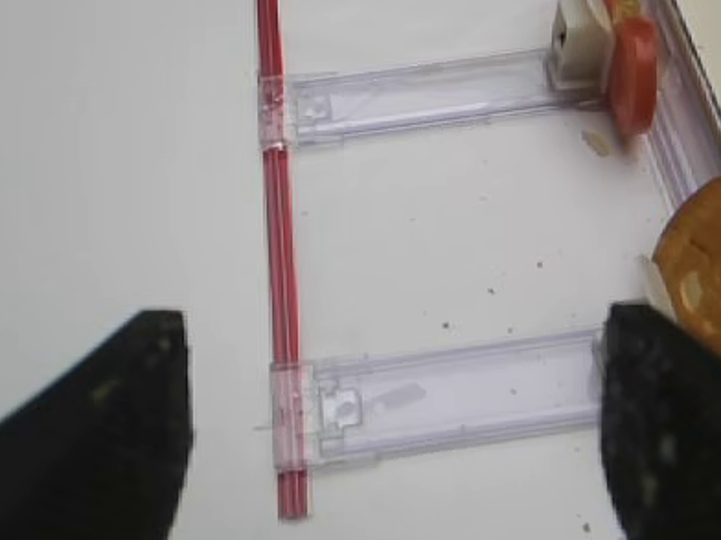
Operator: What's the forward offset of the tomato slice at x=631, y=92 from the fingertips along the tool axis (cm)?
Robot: 23.1
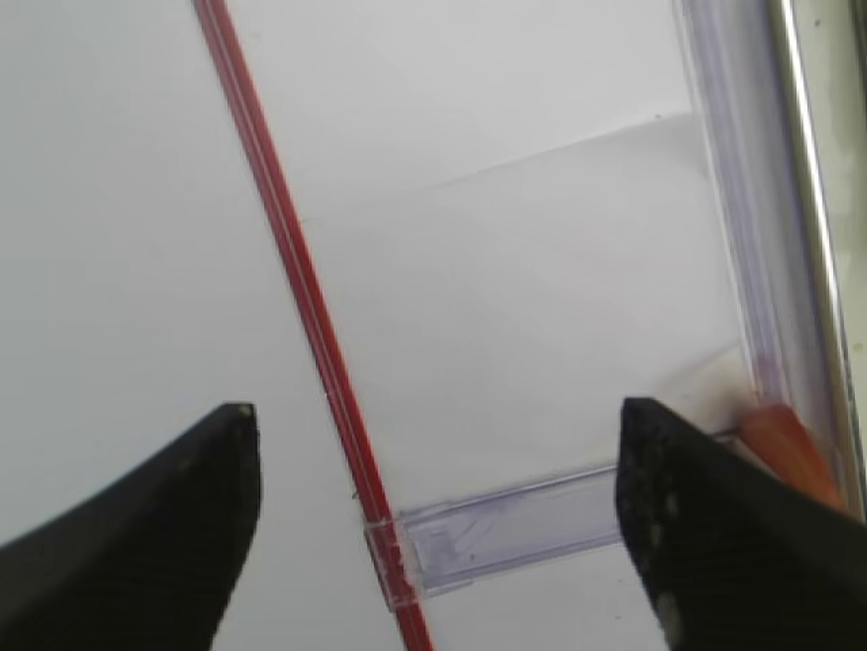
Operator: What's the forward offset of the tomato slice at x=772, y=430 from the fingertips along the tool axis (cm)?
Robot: 9.0
